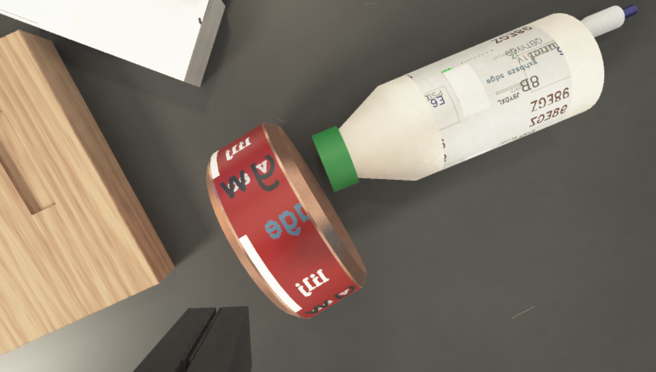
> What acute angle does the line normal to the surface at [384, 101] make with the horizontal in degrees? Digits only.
37
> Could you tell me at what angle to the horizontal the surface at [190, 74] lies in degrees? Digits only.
90
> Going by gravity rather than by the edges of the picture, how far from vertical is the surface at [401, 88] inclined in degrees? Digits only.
38
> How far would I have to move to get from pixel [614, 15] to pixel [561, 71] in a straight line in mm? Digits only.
73
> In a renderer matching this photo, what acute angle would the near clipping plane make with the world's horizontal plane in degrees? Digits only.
9
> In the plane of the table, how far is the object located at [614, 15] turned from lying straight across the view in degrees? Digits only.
22
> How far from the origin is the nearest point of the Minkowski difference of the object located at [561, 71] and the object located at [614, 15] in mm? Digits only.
25
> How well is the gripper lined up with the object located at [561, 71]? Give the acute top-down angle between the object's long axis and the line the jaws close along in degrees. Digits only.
20
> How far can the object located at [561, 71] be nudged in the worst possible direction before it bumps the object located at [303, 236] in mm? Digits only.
6
